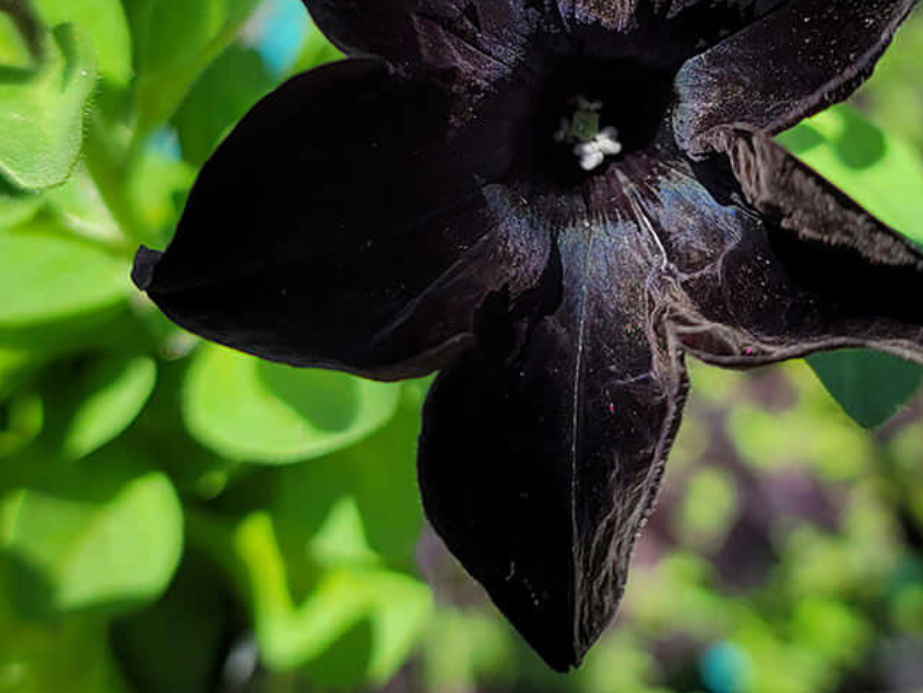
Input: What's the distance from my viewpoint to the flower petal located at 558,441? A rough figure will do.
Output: 16 cm
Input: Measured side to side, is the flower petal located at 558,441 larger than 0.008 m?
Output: yes
